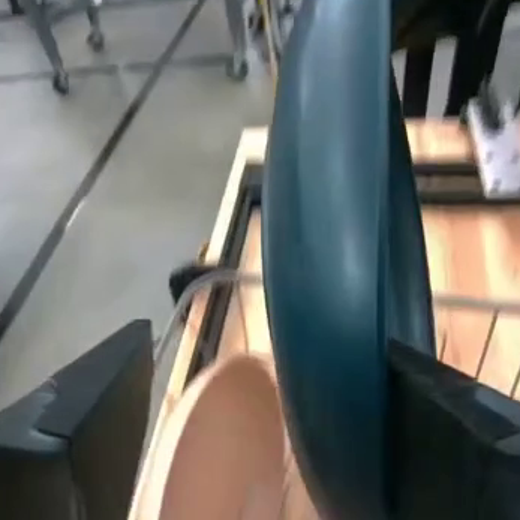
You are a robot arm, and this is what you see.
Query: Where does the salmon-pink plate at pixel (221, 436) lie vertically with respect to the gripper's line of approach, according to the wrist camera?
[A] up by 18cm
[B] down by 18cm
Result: B
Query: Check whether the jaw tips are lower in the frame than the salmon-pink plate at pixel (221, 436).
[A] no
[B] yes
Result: A
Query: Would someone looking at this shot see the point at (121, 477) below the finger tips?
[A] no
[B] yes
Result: B
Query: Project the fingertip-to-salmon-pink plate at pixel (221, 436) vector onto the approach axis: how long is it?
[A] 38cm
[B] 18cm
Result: B
